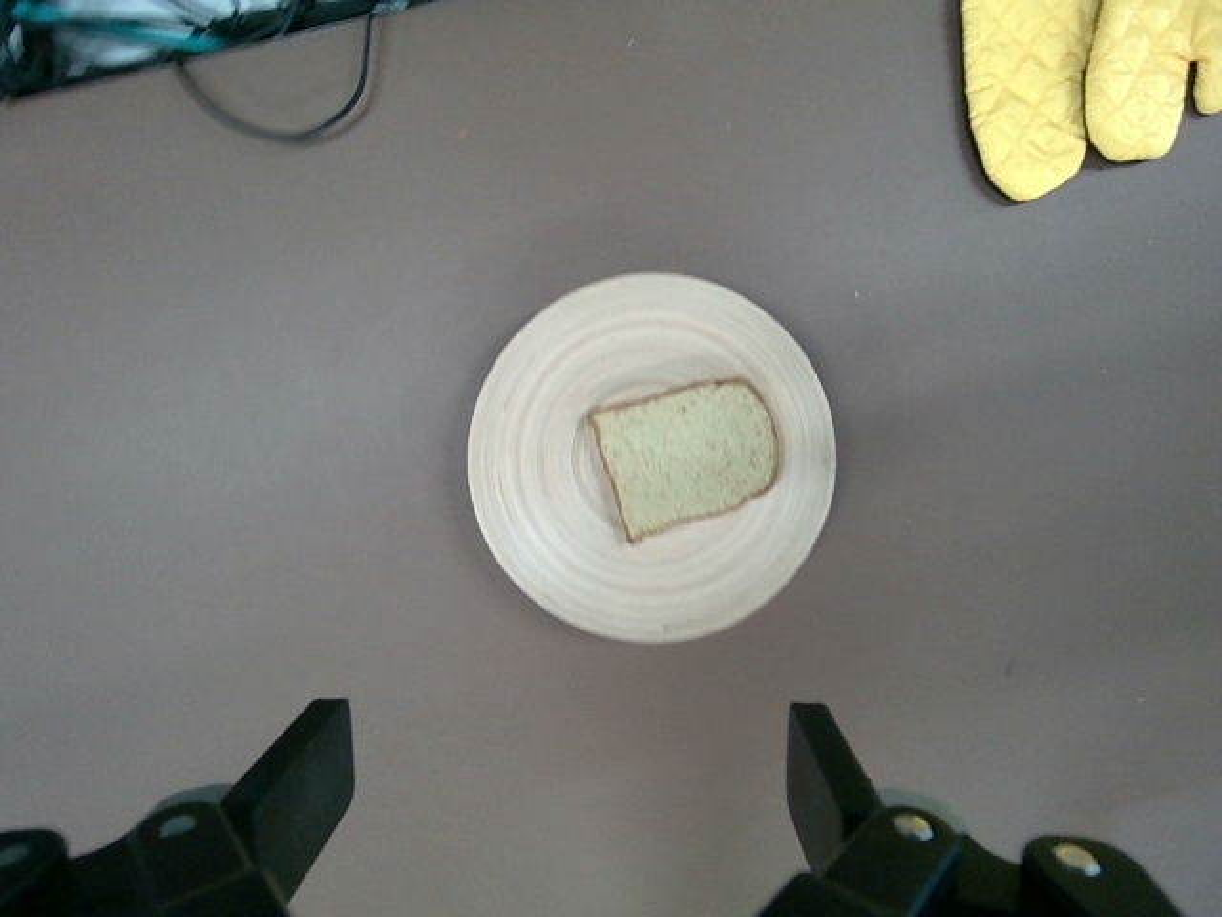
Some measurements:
Is the plate small enough across to fit a 200 mm opening? Write 1 for yes and 0 for no.
=> 0
Judging by the image, how wide do you think the slice located at x=690, y=453 is? A rough figure will do.
=> 147 mm
